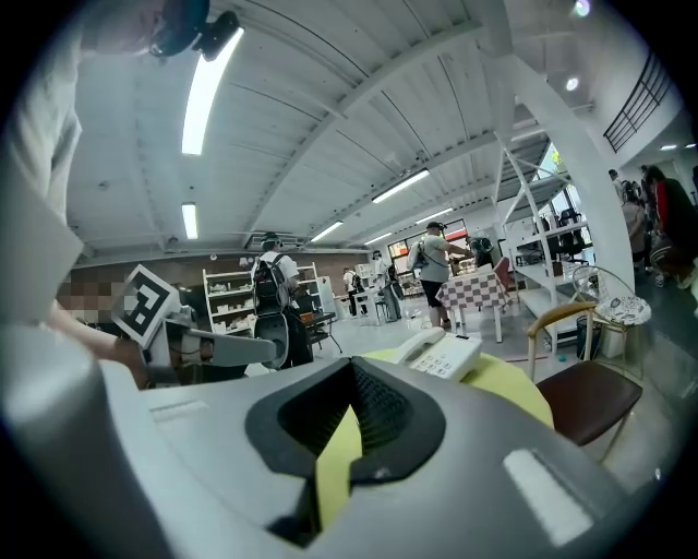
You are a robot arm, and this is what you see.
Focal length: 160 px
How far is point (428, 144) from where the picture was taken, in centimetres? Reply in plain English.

Point (428, 144) sits 197.3 cm from the camera.

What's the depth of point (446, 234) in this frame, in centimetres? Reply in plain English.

In this image, the depth of point (446, 234) is roughly 428.9 cm.

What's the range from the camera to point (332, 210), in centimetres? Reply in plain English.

Along the camera's viewing axis, point (332, 210) is 369.6 cm out.

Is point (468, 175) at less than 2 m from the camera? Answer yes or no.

No

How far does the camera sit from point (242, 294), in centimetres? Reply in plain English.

The estimated depth of point (242, 294) from the camera is 344.1 cm.

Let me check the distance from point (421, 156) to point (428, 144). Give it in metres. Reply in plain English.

The 3D distance between point (421, 156) and point (428, 144) comes to 0.282 m.

